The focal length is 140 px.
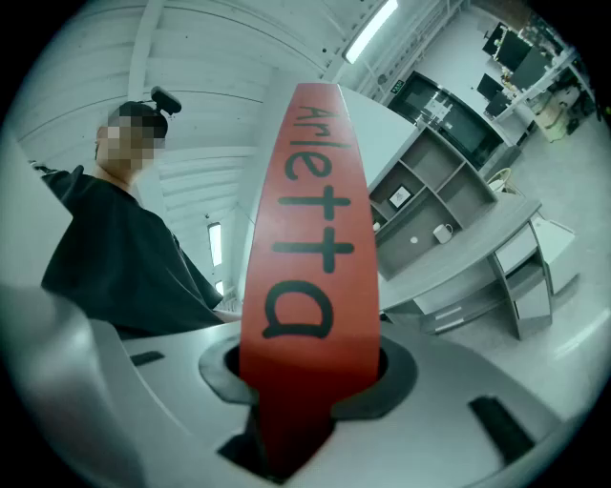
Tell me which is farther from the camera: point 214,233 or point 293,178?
point 214,233

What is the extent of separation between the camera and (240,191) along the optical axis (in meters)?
2.119

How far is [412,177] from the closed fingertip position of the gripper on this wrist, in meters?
1.056

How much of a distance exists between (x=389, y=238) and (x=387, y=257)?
0.162m

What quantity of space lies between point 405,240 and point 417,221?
0.165 meters

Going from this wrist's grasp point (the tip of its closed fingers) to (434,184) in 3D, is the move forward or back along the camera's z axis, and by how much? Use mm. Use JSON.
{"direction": "forward", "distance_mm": 577}

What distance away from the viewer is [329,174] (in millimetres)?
79

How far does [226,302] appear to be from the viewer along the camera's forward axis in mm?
4567

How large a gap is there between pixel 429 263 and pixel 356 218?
37.30 inches

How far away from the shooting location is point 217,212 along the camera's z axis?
6.990 feet

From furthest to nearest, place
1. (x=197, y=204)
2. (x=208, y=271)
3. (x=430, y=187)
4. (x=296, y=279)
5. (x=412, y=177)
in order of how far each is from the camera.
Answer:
1. (x=208, y=271)
2. (x=197, y=204)
3. (x=412, y=177)
4. (x=430, y=187)
5. (x=296, y=279)

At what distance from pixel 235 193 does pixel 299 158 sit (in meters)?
2.510

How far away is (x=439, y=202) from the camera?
2.296 ft

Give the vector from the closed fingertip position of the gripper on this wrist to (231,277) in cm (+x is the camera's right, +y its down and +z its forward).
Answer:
(-242.0, 102.1, 408.8)

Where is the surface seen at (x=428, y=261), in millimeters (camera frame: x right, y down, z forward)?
(733, 108, 730)

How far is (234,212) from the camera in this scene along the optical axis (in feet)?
7.959

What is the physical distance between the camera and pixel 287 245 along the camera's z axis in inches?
2.59

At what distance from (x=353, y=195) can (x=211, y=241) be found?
8.119ft

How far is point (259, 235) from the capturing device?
0.222 feet

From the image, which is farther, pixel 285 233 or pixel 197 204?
pixel 197 204

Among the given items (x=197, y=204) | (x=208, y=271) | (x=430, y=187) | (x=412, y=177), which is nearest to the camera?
(x=430, y=187)

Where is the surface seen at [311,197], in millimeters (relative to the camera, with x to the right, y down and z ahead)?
(2, -24, 74)

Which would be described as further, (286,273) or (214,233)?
(214,233)

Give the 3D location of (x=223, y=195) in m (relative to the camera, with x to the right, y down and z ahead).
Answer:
(-1.315, -0.753, 2.004)

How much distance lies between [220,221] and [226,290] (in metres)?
2.963

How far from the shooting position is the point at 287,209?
0.235 feet

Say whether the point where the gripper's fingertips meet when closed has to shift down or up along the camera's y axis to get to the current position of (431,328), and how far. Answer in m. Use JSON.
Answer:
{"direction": "down", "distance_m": 0.546}
